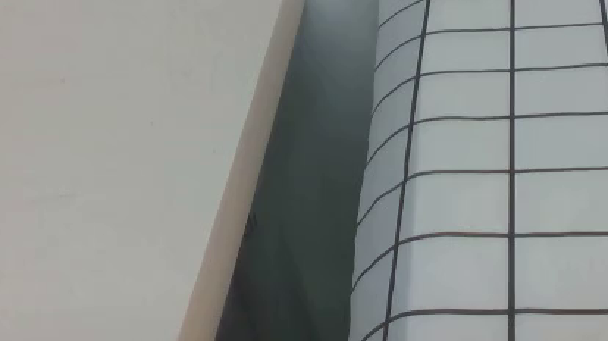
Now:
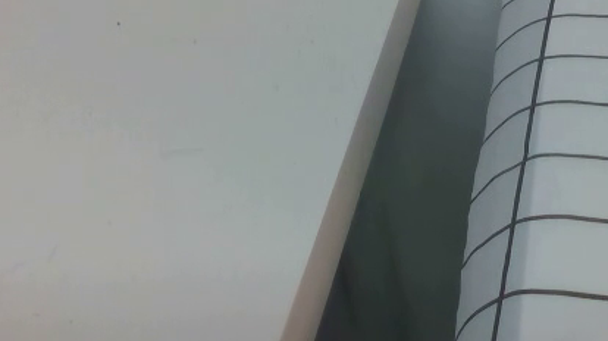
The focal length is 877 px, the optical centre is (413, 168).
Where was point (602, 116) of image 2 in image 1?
[478, 130]
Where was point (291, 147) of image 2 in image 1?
[168, 185]
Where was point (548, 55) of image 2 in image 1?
[424, 72]
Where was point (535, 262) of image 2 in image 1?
[419, 282]
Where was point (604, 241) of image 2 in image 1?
[485, 255]
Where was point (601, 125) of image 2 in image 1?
[477, 139]
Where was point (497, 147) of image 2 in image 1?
[379, 169]
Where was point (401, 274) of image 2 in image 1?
[307, 298]
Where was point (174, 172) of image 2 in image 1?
[44, 222]
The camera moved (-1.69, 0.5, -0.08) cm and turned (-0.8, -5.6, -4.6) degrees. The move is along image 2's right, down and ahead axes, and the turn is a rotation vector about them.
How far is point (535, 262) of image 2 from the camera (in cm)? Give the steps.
Match in image 1: (419, 282)
Lens distortion: small
Corrected for the turn = (419, 282) rotated by (0.8, 5.6, 4.6) degrees = (496, 274)
Parallax in x = 496 - 535 = -39 px
Pixels from centre = 496 - 413 = 83 px
Depth = (focal length * move right - pixels from centre * move ahead) / parallax = (877 * (-1.69) - 83 * (-0.08)) / (-39) = (-1482.13 - (-6.64)) / (-39) = -1475.49 / (-39) = 37.8 cm
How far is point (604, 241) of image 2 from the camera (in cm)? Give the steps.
Match in image 1: (485, 255)
Lens distortion: small
Corrected for the turn = (485, 255) rotated by (0.8, 5.6, 4.6) degrees = (565, 253)
Parallax in x = 565 - 604 = -39 px
Pixels from centre = 565 - 413 = 152 px
Depth = (focal length * move right - pixels from centre * move ahead) / parallax = (877 * (-1.69) - 152 * (-0.08)) / (-39) = (-1482.13 - (-12.16)) / (-39) = -1469.97 / (-39) = 37.7 cm
